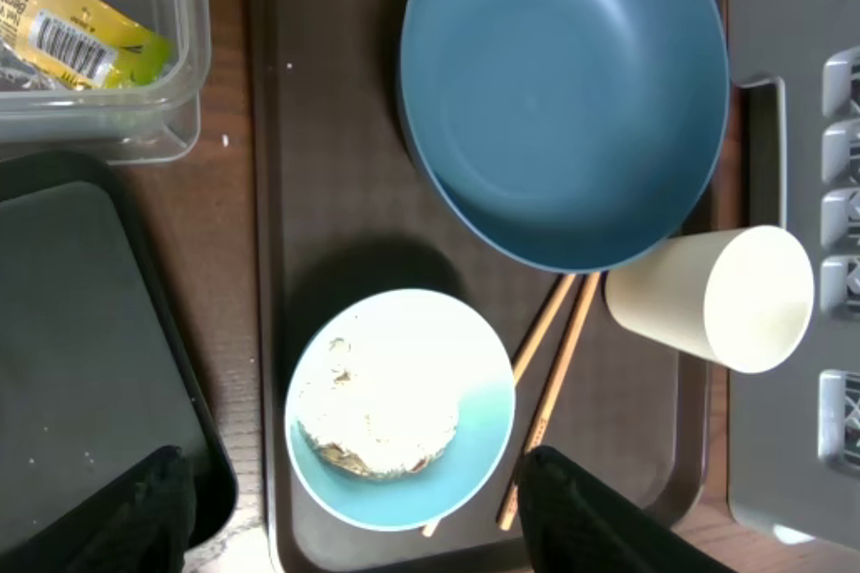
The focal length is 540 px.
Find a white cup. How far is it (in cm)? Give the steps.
Location: (713, 296)
Opposite edges: (702, 234), (718, 361)
Span in the image = sqrt((718 - 702)**2 + (361 - 234)**2) = 128 px
Physical span ~ 6.7 cm
Distance from the camera = focal length * physical span / span in the image = 540 * 6.7 / 128 = 28.3 cm
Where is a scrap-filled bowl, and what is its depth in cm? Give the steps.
Location: (403, 375)
Opposite edges: (399, 291), (399, 528)
Span in the image = 528 - 291 = 237 px
Physical span ~ 11.8 cm
Distance from the camera = focal length * physical span / span in the image = 540 * 11.8 / 237 = 26.9 cm
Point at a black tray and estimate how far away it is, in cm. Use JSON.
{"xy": [50, 333], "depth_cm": 25.7}
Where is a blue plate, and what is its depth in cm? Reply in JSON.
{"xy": [566, 72], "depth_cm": 32.9}
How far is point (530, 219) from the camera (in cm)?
32.4
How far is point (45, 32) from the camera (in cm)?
22.1
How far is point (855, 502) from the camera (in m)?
0.32
